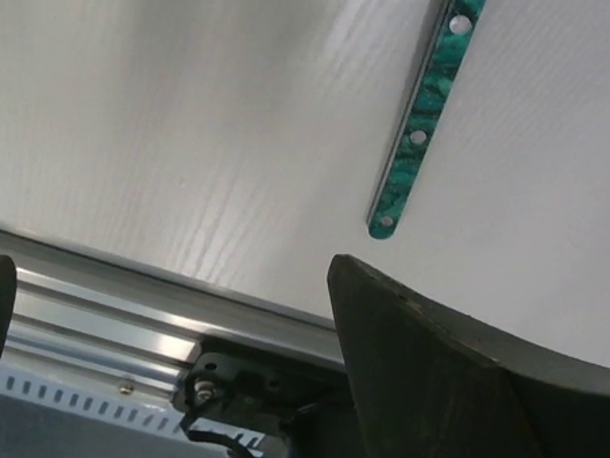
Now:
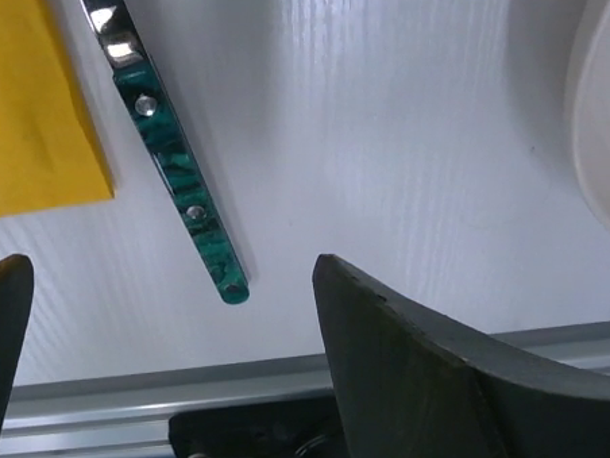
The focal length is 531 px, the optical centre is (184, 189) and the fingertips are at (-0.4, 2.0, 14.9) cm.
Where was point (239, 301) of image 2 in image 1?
[382, 238]
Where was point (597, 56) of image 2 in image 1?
out of view
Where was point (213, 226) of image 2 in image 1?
[419, 156]
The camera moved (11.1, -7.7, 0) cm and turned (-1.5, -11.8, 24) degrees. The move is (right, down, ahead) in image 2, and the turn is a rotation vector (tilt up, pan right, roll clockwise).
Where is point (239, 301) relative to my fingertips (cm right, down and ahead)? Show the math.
Match in image 1: (382, 238)
Lens distortion: small
Without the rotation = (382, 238) rotated by (1.5, 11.8, -24) degrees = (516, 111)
Shift in x = 516 - 239 = 277 px
Pixels from centre = 516 - 184 = 332 px
Depth = (focal length * move right - pixels from centre * move ahead) / shift = (531 * 11.1 - 332 * 0) / 277 = (5894.1 - 0) / 277 = 5894.1 / 277 = 21.3 cm
Right of the camera = (x - centre x) * depth / focal length = (239 - 184) * 21.3 / 531 = 2.2 cm
Down from the camera = (y - centre y) * depth / focal length = (301 - 189) * 21.3 / 531 = 4.5 cm
Offset = (right, down, depth) - fingertips = (2.2, 4.5, 21.3) - (-0.4, 2.0, 14.9) = (2.6, 2.5, 6.4) cm
Would the fingertips close on that exact spot? no
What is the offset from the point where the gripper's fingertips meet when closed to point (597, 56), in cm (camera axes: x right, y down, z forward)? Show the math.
Match in image 1: out of view, so can't triangulate
Depth by eye ≈ 14.8 cm
Right of the camera ≈ 11.7 cm
Down from the camera ≈ -3.8 cm
Offset = (right, down, depth) - fingertips = (11.7, -3.8, 14.8) - (-0.4, 2.0, 14.9) = (12.1, -5.8, -0.1) cm
Would the fingertips close on that exact spot? no
